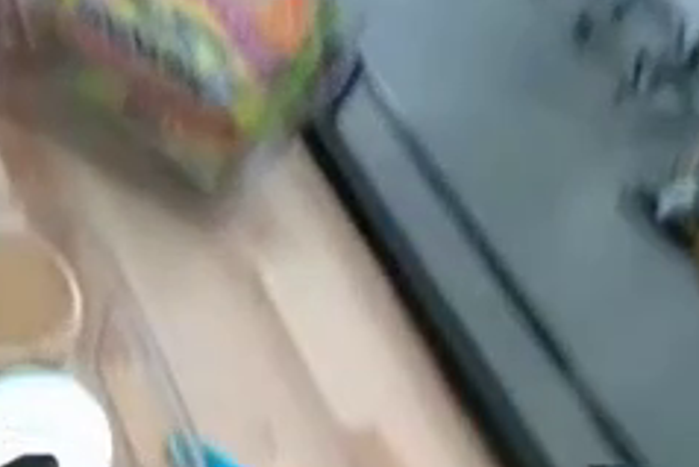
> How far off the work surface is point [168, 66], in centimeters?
8.3 centimetres
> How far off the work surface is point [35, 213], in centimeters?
0.0 centimetres
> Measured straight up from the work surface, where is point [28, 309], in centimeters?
11.5 centimetres
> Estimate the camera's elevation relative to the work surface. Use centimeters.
35.5 centimetres
